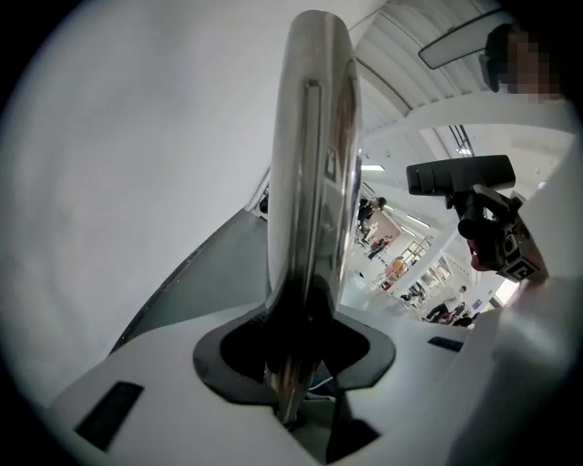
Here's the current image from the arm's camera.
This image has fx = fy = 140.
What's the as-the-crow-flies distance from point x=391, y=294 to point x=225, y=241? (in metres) About 3.580 m.
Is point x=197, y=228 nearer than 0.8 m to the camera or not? Yes.
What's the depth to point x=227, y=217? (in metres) About 1.107 m.
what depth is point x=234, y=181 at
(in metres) About 0.803 m.
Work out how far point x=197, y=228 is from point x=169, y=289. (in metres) About 0.340 m.
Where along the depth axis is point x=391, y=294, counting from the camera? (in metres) About 2.691 m.
